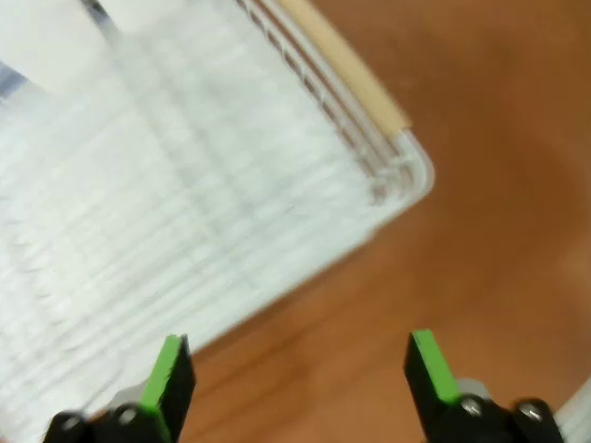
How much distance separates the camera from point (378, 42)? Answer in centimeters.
34 cm
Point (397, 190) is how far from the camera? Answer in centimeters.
32 cm
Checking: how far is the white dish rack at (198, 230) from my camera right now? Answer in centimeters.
31 cm
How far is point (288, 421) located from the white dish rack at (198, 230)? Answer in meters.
0.17 m
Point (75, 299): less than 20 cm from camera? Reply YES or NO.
NO
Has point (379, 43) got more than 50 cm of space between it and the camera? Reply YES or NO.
NO
